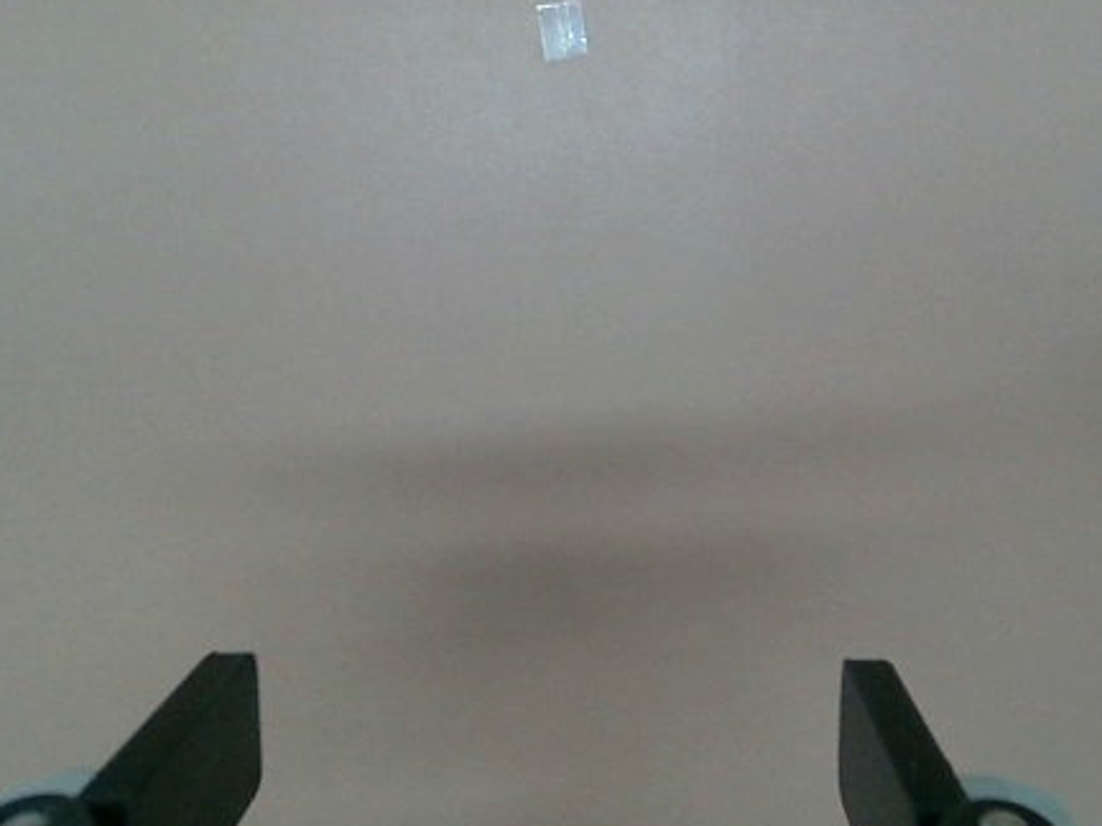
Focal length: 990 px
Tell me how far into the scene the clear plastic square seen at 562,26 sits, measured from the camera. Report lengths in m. 0.531 metres
